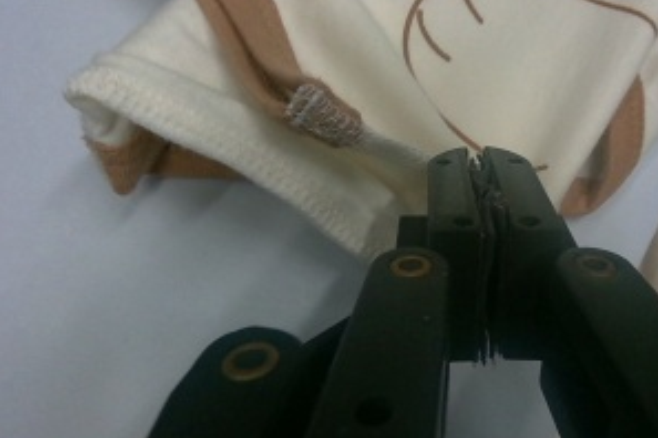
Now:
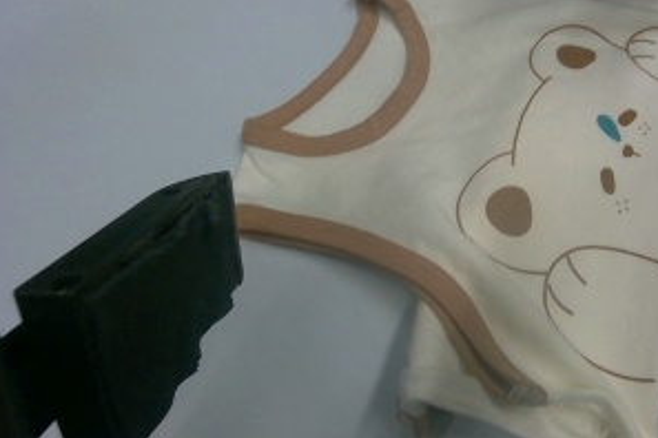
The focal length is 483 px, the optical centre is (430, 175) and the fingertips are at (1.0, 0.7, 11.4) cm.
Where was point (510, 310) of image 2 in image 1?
[336, 25]
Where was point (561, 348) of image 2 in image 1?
[412, 100]
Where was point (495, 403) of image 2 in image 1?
[264, 137]
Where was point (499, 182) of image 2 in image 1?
out of view
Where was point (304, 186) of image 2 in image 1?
out of view
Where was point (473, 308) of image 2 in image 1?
[267, 5]
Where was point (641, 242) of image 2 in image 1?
out of view
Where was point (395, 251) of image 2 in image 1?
out of view
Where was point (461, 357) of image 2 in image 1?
[230, 70]
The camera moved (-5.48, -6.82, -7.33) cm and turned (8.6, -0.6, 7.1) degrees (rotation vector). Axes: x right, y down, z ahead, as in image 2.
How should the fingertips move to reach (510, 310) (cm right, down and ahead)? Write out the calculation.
Same point in image 1: (336, 25)
Lens distortion: small
With the camera's turn undone = (336, 25) rotated by (-8.6, 0.6, -7.1) degrees = (331, 113)
Disparity in y = 113 - 310 = -197 px
Pixels from centre = 113 - 175 = -62 px
Depth = (focal length · move down - pixels from centre · move ahead) / disparity = (483 · (-6.82) - (-62) · (-7.33)) / (-197) = (-3294.06 - 454.46) / (-197) = -3748.52 / (-197) = 19.0 cm
Right of the camera = (x - centre x) · depth / focal length = (510 - 430) · 19.0 / 483 = 3.1 cm
Down from the camera = (y - centre y) · depth / focal length = (310 - 175) · 19.0 / 483 = 5.3 cm
From the fingertips = (right, down, depth) - fingertips = (3.1, 5.3, 19.0) - (1.0, 0.7, 11.4) = (2.1, 4.6, 7.6) cm
If I closed now, would that point be between the fingertips? no
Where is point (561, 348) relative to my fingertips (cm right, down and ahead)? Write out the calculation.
Same point in image 1: (412, 100)
Lens distortion: small
With the camera's turn undone = (412, 100) rotated by (-8.6, 0.6, -7.1) degrees = (413, 175)
Disparity in y = 175 - 348 = -173 px
Pixels from centre = 175 - 175 = 0 px
Depth = (focal length · move down - pixels from centre · move ahead) / disparity = (483 · (-6.82) - 0 · (-7.33)) / (-173) = (-3294.06 - 0) / (-173) = -3294.06 / (-173) = 19.0 cm
Right of the camera = (x - centre x) · depth / focal length = (561 - 430) · 19.0 / 483 = 5.2 cm
Down from the camera = (y - centre y) · depth / focal length = (348 - 175) · 19.0 / 483 = 6.8 cm
From the fingertips = (right, down, depth) - fingertips = (5.2, 6.8, 19.0) - (1.0, 0.7, 11.4) = (4.2, 6.1, 7.6) cm
If I closed now, would that point be between the fingertips? no
